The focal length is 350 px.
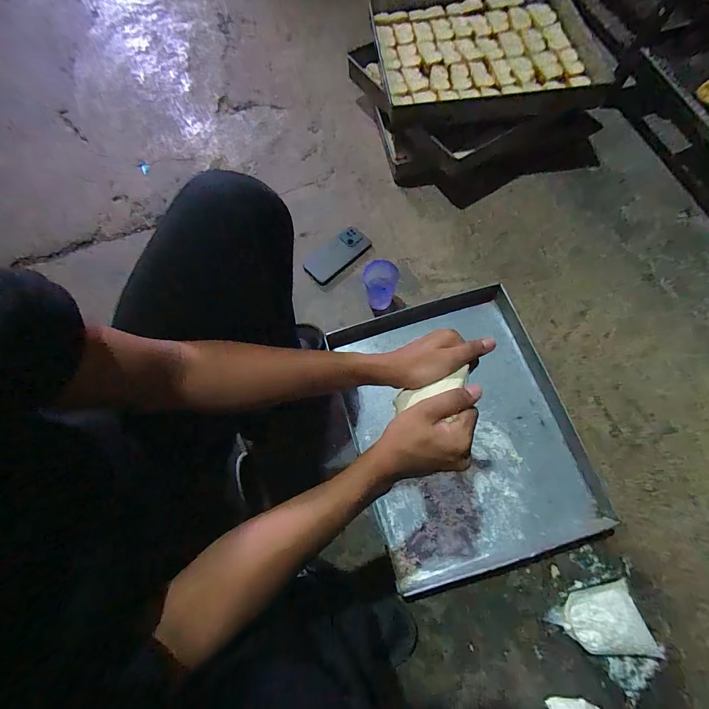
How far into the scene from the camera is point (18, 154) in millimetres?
1072

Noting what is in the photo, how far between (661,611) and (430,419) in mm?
668

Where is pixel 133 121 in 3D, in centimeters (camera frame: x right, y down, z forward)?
(-69.6, -73.5, 109.6)

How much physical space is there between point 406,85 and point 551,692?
1293 mm

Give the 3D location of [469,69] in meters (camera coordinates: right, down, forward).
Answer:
(0.290, -0.715, 0.871)

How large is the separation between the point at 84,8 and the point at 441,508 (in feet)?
7.017

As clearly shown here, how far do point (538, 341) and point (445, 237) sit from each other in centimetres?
34.2

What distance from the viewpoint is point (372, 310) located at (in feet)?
2.672

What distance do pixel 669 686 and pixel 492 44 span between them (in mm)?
1434

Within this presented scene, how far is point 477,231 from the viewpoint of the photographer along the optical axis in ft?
2.922

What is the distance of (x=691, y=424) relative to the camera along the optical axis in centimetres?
71.8

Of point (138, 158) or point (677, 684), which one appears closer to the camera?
point (677, 684)

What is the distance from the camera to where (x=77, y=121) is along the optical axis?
1092 millimetres

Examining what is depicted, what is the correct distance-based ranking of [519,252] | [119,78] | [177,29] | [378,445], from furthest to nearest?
[177,29] > [119,78] > [519,252] > [378,445]

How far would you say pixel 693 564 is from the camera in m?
0.646

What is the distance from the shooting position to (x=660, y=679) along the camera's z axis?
1.973 feet

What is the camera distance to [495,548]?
25.44 inches

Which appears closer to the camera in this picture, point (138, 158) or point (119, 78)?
point (138, 158)

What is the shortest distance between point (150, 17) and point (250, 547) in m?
1.854

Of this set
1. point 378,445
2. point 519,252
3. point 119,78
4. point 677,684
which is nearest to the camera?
point 378,445

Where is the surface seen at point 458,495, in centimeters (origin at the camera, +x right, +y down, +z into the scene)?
(20.5, 27.8, 68.3)

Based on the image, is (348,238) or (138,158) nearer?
(348,238)

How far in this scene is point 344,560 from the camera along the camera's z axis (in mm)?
648
